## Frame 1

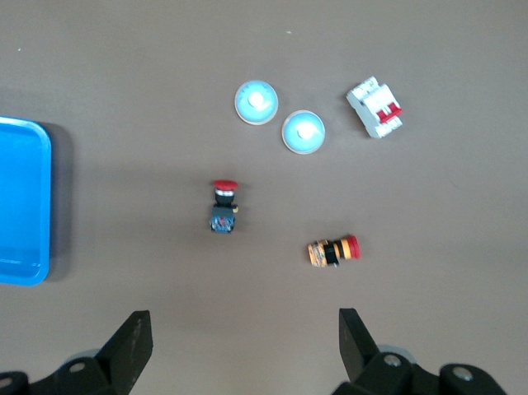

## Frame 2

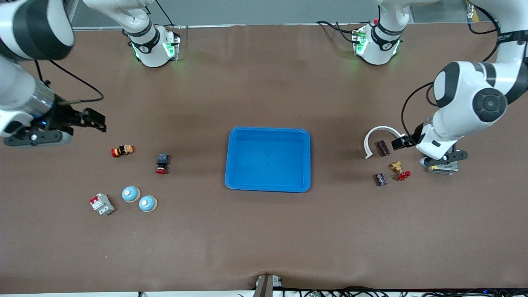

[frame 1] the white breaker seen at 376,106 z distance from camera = 42.0 cm
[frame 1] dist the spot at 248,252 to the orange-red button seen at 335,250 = 13.9 cm
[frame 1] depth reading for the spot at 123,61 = 47.6 cm
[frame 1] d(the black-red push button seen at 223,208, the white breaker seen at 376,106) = 25.7 cm
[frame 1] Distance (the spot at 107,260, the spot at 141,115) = 24.6 cm
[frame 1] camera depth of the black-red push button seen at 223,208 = 48.3 cm
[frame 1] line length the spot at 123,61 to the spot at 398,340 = 63.6 cm
